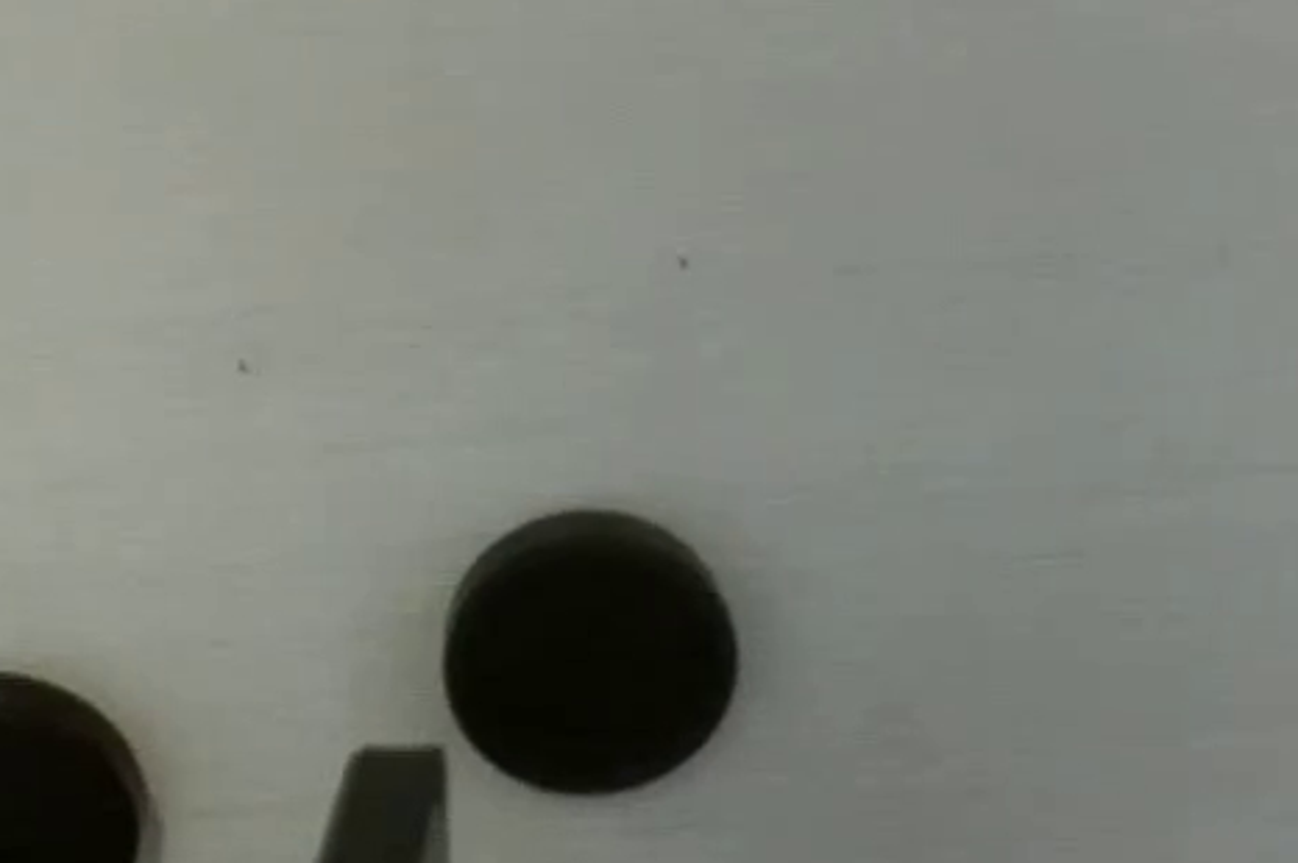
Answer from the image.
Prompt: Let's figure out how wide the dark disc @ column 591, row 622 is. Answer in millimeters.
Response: 31mm

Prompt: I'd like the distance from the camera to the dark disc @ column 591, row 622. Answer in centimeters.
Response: 21.3cm

